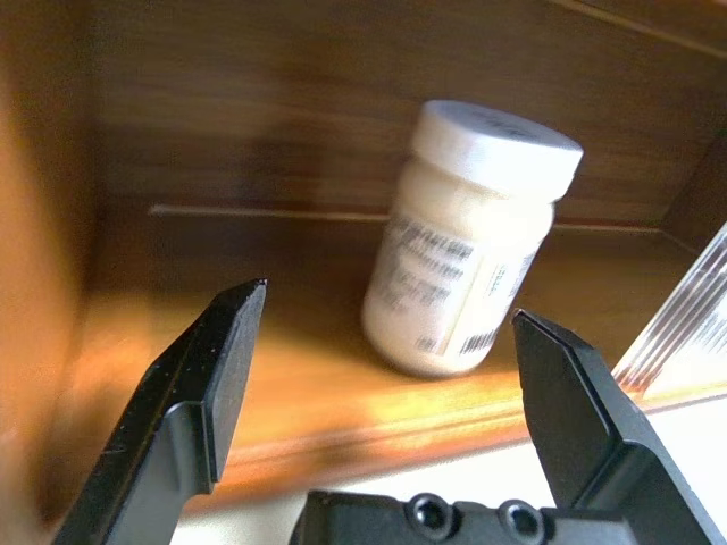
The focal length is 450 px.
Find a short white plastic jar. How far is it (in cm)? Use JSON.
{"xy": [473, 237], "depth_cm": 13.6}
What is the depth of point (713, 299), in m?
0.16
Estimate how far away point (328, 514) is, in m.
0.06
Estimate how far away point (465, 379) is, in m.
0.17
